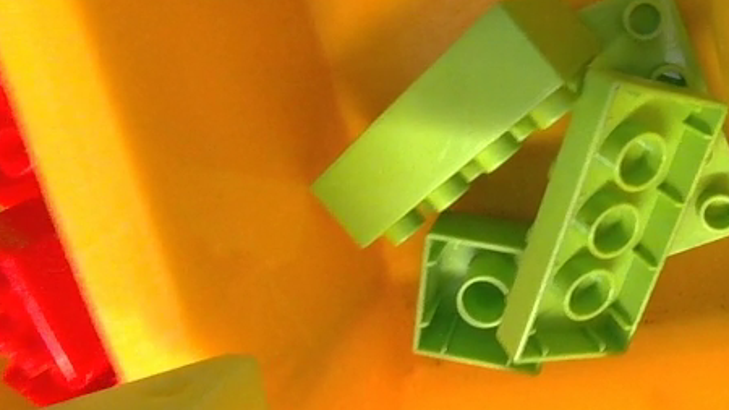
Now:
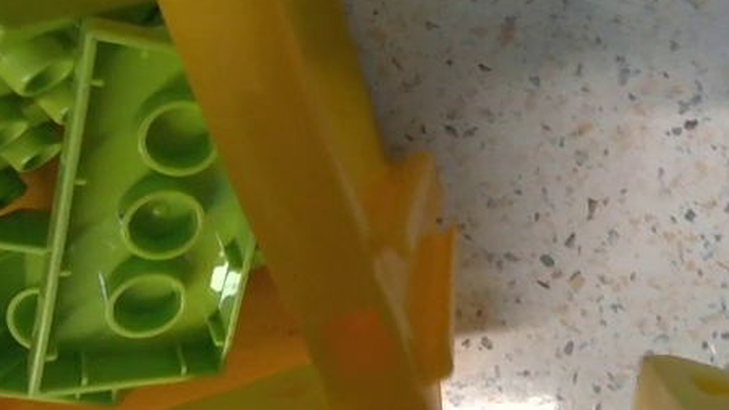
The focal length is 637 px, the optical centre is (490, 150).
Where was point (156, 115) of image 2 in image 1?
[631, 144]
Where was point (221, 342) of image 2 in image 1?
[628, 327]
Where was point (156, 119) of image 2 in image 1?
[630, 146]
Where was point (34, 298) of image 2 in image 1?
[482, 285]
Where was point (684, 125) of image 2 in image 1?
out of view
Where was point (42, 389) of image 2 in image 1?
[508, 356]
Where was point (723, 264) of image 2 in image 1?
out of view
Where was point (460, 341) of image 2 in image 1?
out of view
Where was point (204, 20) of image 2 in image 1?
out of view
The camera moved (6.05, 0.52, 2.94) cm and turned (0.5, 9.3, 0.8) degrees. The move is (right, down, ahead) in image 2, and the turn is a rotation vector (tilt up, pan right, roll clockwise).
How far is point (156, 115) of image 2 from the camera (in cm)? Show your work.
Match in image 1: (631, 144)
Lens distortion: small
Corrected for the turn = (631, 144) rotated by (-0.5, -9.3, -0.8) degrees = (525, 148)
Shift in x = 525 - 156 = 369 px
Pixels from centre = 525 - 490 = 35 px
Depth = (focal length * move right - pixels from centre * move ahead) / shift = (637 * 6.05 - 35 * 2.94) / 369 = (3853.85 - 102.9) / 369 = 3750.95 / 369 = 10.2 cm
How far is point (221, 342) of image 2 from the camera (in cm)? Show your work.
Match in image 1: (628, 327)
Lens distortion: small
Corrected for the turn = (628, 327) rotated by (-0.5, -9.3, -0.8) degrees = (525, 328)
Shift in x = 525 - 221 = 304 px
Pixels from centre = 525 - 490 = 35 px
Depth = (focal length * move right - pixels from centre * move ahead) / shift = (637 * 6.05 - 35 * 2.94) / 304 = (3853.85 - 102.9) / 304 = 3750.95 / 304 = 12.3 cm
